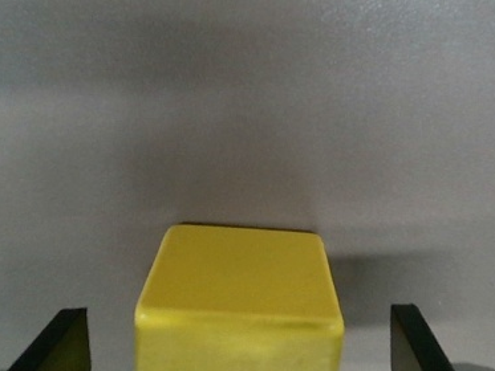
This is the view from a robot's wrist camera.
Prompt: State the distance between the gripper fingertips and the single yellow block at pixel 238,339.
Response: 47 mm

